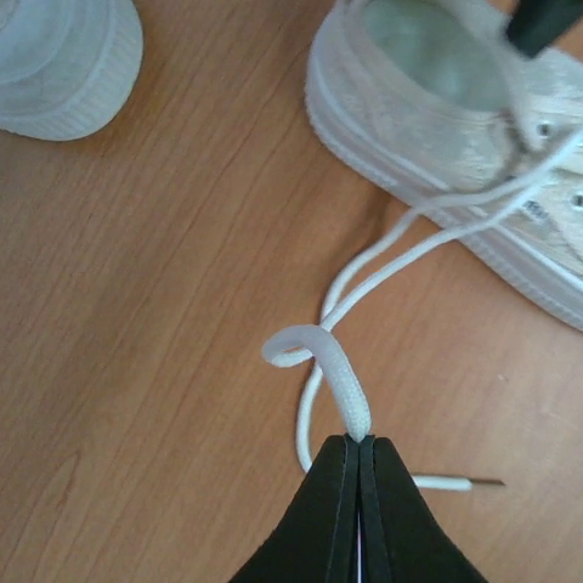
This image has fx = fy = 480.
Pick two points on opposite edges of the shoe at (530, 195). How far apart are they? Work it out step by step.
Actual size: about 9.6 cm
Edge pixels: (500, 275), (580, 65)
Size in the image = sqrt((580 - 500)^2 + (275 - 65)^2) = 225 px
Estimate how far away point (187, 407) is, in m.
0.24
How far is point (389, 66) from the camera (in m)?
0.17
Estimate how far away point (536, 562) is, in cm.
24.3
